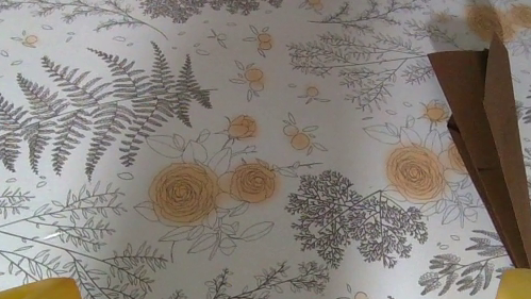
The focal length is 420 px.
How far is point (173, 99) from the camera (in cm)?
27.7
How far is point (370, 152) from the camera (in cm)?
27.4
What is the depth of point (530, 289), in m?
0.082
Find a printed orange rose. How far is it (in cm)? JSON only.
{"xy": [183, 190], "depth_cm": 24.5}
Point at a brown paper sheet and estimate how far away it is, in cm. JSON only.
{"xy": [474, 78], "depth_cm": 30.8}
